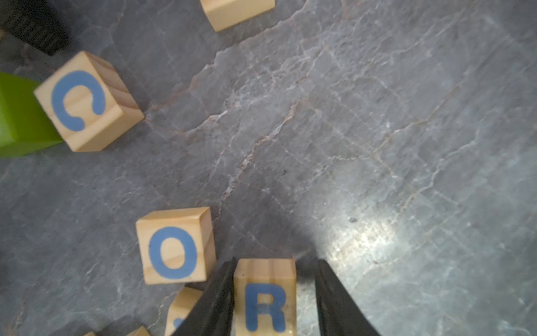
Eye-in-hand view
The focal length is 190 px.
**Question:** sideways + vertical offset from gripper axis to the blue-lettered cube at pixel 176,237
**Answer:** left 1.7 in, then up 0.9 in

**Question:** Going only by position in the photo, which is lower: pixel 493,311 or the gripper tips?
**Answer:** pixel 493,311

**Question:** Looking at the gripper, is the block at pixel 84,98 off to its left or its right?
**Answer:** left

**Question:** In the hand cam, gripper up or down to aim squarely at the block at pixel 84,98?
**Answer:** up

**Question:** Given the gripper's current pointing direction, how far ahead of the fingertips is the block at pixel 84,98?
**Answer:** approx. 0.9 in

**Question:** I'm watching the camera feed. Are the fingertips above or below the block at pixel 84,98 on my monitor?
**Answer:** below

